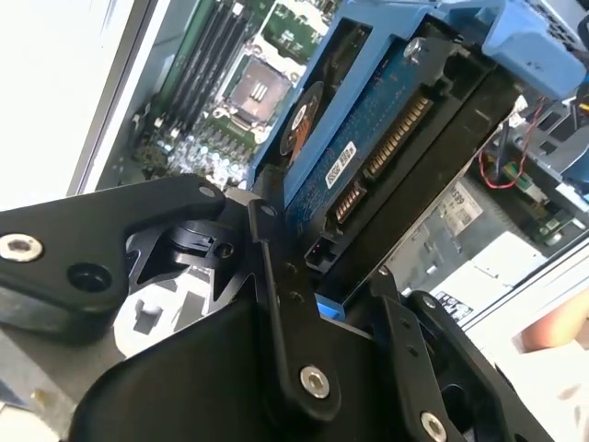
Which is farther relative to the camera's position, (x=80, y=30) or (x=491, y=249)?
(x=80, y=30)

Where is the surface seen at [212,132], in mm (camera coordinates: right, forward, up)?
(-96, 434, 104)

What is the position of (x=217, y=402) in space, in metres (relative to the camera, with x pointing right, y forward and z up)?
(-0.013, 0.063, -0.032)

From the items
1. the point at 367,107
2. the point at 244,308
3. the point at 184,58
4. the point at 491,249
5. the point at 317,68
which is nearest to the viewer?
the point at 244,308

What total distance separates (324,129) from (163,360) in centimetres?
9.1

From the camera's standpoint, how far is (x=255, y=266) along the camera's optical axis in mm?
94

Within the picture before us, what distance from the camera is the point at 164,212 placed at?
9.0cm

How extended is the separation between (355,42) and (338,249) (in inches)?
3.26

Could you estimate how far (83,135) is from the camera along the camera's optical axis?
0.941 feet

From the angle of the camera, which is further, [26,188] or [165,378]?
[26,188]

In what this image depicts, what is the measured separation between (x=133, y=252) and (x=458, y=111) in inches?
3.39

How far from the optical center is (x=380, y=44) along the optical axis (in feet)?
0.36

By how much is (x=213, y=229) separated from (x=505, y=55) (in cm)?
8.2

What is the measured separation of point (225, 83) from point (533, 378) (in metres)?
0.94

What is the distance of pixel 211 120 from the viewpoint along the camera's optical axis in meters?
0.43

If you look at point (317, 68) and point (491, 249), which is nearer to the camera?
point (317, 68)

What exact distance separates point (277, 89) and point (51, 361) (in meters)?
0.39

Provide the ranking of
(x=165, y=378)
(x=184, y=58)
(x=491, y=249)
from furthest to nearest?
(x=184, y=58), (x=491, y=249), (x=165, y=378)

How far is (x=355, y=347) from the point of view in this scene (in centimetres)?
9.0

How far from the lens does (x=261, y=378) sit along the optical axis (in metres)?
0.07

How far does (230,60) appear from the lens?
39.2 cm

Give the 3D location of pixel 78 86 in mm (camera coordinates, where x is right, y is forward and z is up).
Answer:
(-257, 433, 160)

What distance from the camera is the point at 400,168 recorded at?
9.6 centimetres
